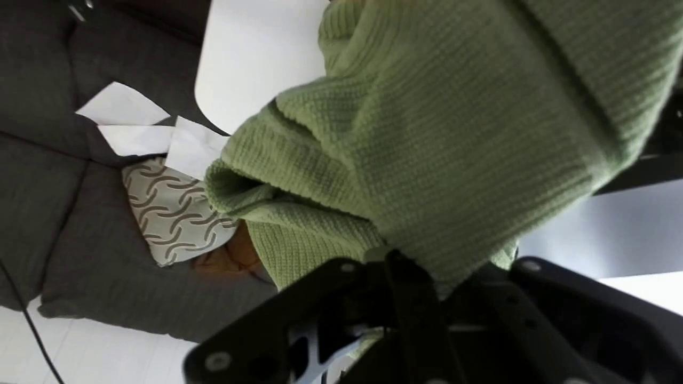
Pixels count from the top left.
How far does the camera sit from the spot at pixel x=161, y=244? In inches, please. Close to 51.3 in.
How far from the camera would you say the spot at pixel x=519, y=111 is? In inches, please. 4.1 in from the camera.
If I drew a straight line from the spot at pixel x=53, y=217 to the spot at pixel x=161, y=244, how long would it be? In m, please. Best guess: 0.336 m.
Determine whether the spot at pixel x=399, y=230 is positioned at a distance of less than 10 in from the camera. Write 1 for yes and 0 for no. 1
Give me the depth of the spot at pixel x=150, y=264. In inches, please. I'd estimate 53.2 in.
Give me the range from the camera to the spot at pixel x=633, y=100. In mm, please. That's 94 mm.
